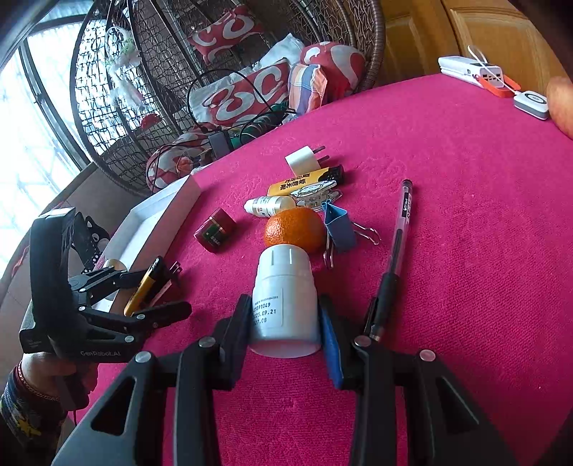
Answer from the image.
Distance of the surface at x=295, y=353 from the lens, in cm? 9.9 cm
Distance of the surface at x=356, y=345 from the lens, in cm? 7.6 cm
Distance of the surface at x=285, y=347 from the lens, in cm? 9.5 cm
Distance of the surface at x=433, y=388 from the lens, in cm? 4.8 cm
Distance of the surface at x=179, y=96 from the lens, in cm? 77.8 cm
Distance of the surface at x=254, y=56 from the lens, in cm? 74.3 cm
